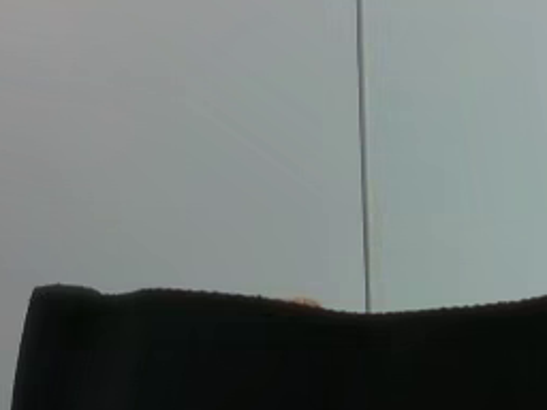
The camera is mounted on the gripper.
Question: What is the direct line distance between point (182, 203) and point (172, 195)? Give it in m.
Answer: 0.006

Question: What is the depth value of point (409, 302)? Give it in m.
Answer: 0.636

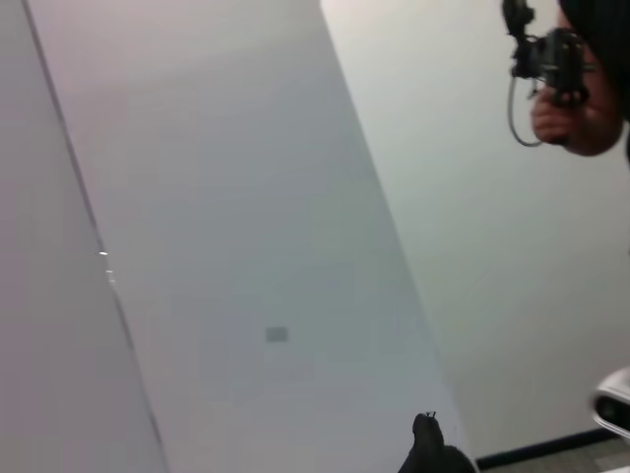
Question: What is the direct line distance between point (231, 64) and point (531, 436)? Give it in m.
Answer: 1.887

Question: What is the depth value of point (498, 352)? Give it in m.
Answer: 2.199

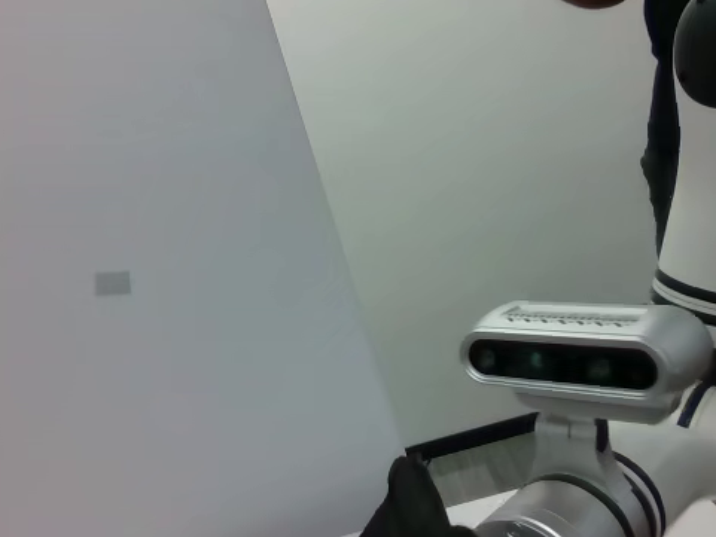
Question: What is the direct line distance between point (101, 304) and point (109, 268)? Give it in m.
Answer: 0.033

Question: What is the depth value of point (101, 304)? Give it in m.
Answer: 0.791

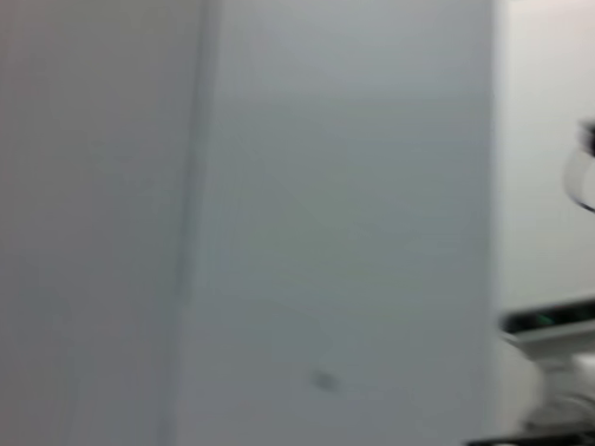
Question: What is the direct line distance between point (294, 32) and point (300, 92)? Give it in m.
Answer: 0.089

Question: What is the depth value of point (241, 227)? Give it in m.
Answer: 0.968

